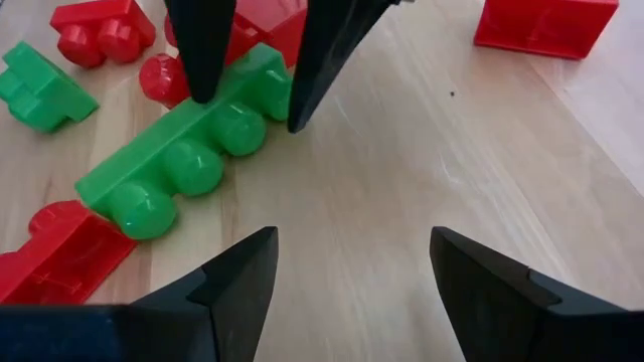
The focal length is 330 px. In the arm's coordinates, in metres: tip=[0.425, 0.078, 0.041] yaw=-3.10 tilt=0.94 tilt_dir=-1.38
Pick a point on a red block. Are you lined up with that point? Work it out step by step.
Red block: at (548, 24)
Going straight down, the gripper lands at: (369, 278)
Gap right in the image ~ 0.115 m
Gap up in the image ~ 0.135 m
Image right, in the arm's axes = (cos(yaw), sin(yaw)) = (cos(-3.10), sin(-3.10)) = (-0.999, -0.042)
Image up, in the arm's axes = (-sin(yaw), cos(yaw)) = (0.042, -0.999)
Move = gap right * image right + gap up * image up = 0.115 * (-0.999, -0.042) + 0.135 * (0.042, -0.999) = (-0.109, -0.140) m
Goal = tip + move = (0.425, 0.078) + (-0.109, -0.140) = (0.316, -0.062) m
Distance to move = sqrt((-0.109)**2 + (-0.140)**2) = 0.177 m
Lined up (within 0.02 m)? 0.177 >= 0.02, so no
